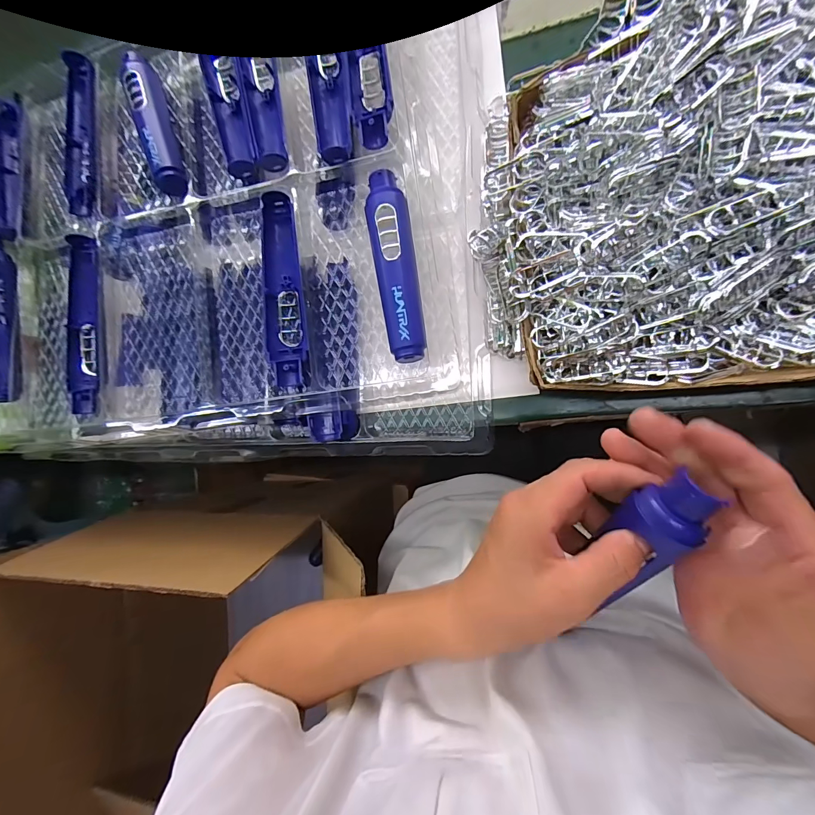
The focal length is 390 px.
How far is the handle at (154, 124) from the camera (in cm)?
38.7
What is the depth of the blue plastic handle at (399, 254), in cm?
34.0
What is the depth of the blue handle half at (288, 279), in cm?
35.6
